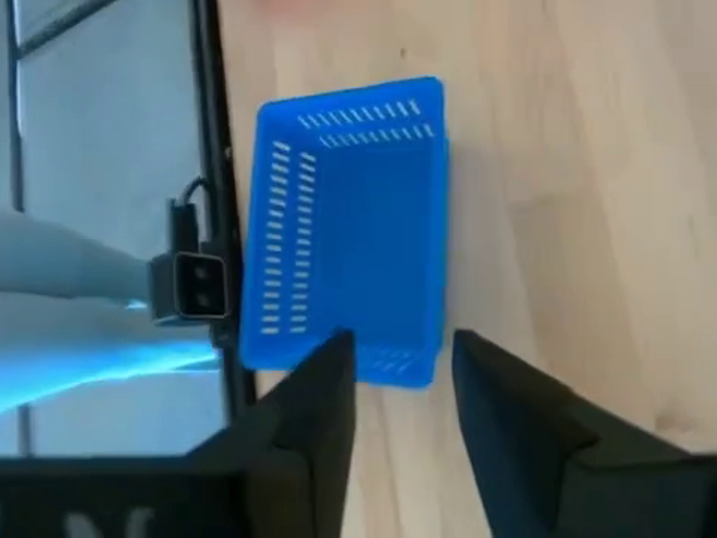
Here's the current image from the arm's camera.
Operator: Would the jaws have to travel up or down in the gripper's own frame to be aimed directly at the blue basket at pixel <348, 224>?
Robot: down
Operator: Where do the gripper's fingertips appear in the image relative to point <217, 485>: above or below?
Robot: above
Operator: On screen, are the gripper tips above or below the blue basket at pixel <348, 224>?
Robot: below
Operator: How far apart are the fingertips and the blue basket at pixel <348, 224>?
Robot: approximately 20.9 centimetres
